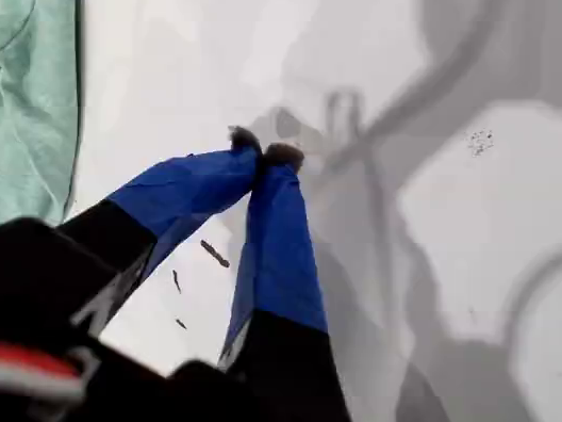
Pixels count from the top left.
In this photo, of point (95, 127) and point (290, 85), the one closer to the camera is point (290, 85).
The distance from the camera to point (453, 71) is 5.9 inches.
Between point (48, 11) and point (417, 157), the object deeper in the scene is point (48, 11).
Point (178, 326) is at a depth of 9.5 inches.
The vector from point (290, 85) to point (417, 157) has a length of 2.0 inches.
